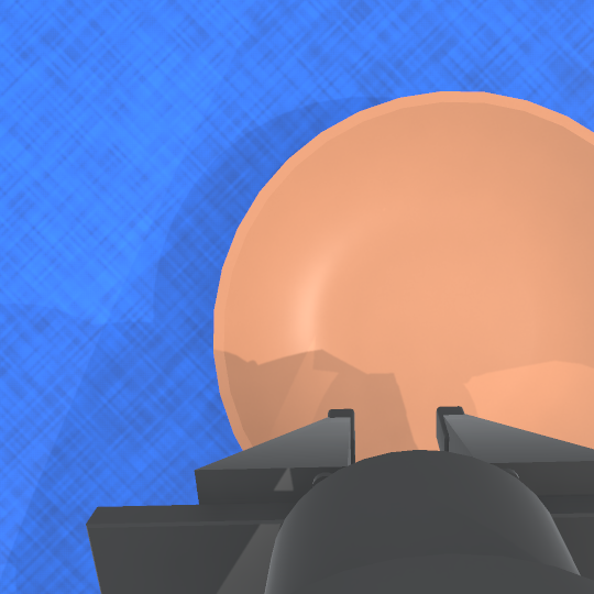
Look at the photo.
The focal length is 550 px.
Estimate the vertical offset, in the gripper's own frame, from the end-effector axis to the bowl seen at (x=460, y=285).
Options: down by 3.4 cm | up by 3.4 cm
Answer: up by 3.4 cm
I need to know whether the point at (x=50, y=59) is less than 10 cm from the hand's fingertips.
Options: Yes | No
Answer: No
Tell me the distance between the camera and the bowl seen at (x=460, y=285).
Options: 104.7 cm | 31.9 cm | 17.6 cm | 57.8 cm
Answer: 17.6 cm
Tell me how the hand must move, in its own frame, to be at the point at (x=473, y=226).
Options: left by 2.6 cm, down by 5.2 cm, forward by 3.3 cm | left by 2.6 cm, up by 5.2 cm, forward by 3.3 cm | right by 2.6 cm, down by 5.2 cm, forward by 3.3 cm | right by 2.6 cm, up by 5.2 cm, forward by 3.3 cm
Answer: right by 2.6 cm, up by 5.2 cm, forward by 3.3 cm
The bowl seen at (x=460, y=285) right of the gripper?
Options: No | Yes
Answer: Yes
